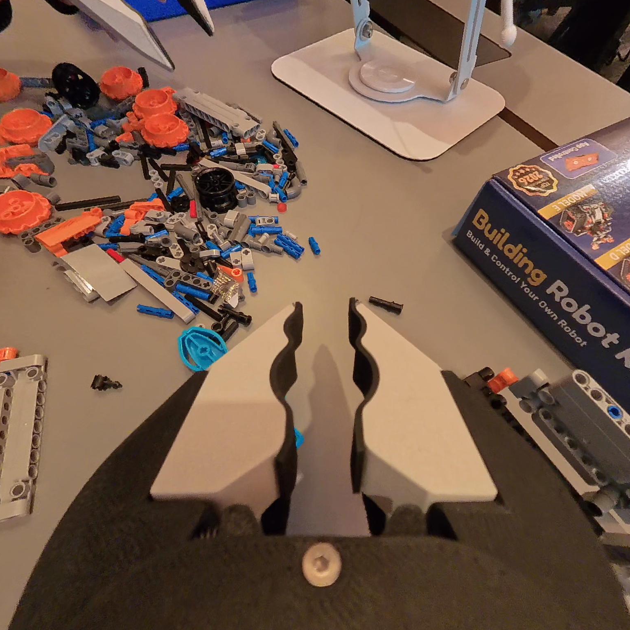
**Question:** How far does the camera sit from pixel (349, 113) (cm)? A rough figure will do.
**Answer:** Around 35 cm

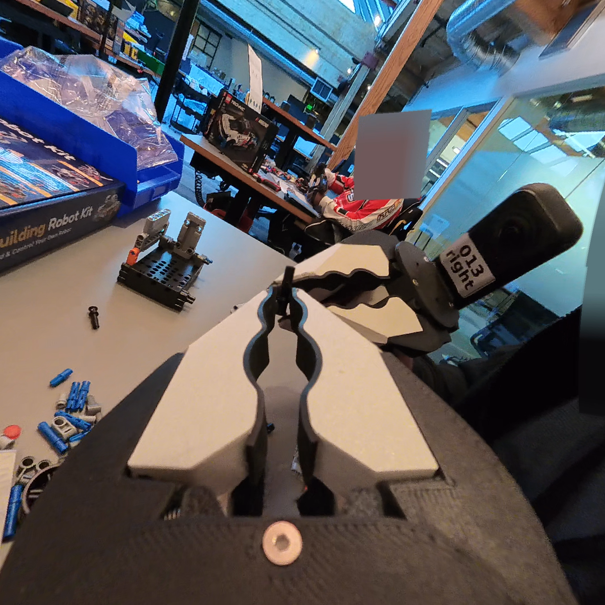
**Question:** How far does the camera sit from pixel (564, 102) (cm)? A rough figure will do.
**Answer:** Around 353 cm

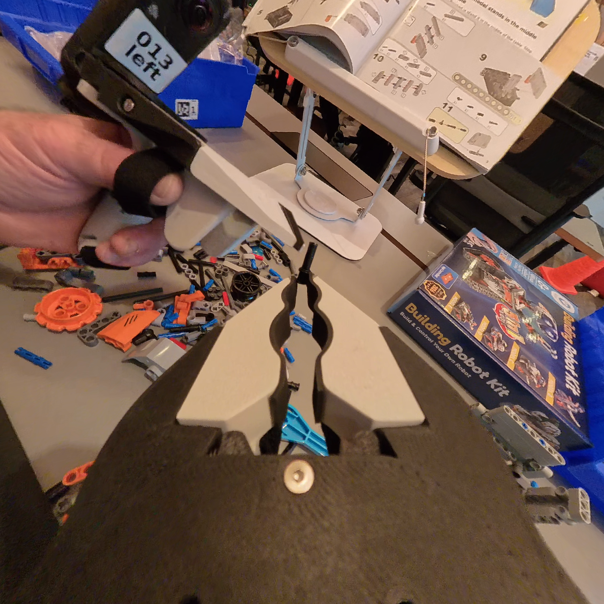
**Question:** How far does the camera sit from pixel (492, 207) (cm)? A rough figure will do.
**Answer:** Around 113 cm

